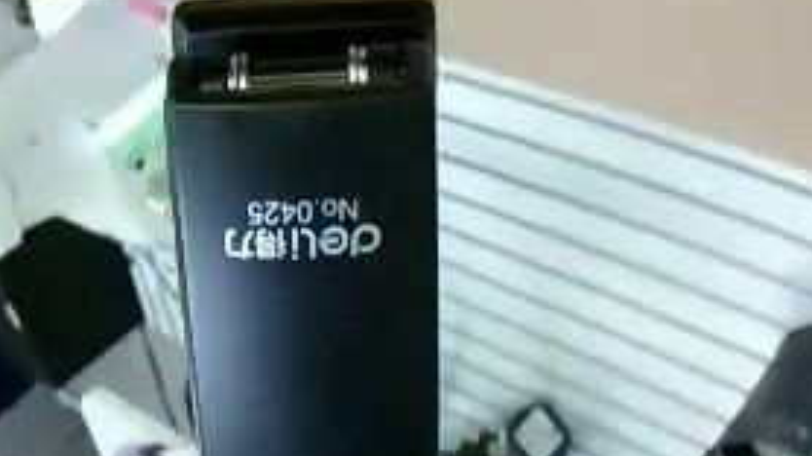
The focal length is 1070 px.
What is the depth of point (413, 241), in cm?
10.7
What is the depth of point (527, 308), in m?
0.691
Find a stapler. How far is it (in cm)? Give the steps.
Position in the image: (299, 366)
Opposite edges: (198, 421), (437, 418)
Size in the image = sqrt((437 - 198)^2 + (421 - 418)^2) = 239 px
Real size ≈ 2.6 cm
Depth = focal length * real size / size in the image = 1070 * 2.6 / 239 = 11.6 cm
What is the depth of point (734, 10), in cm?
30.7
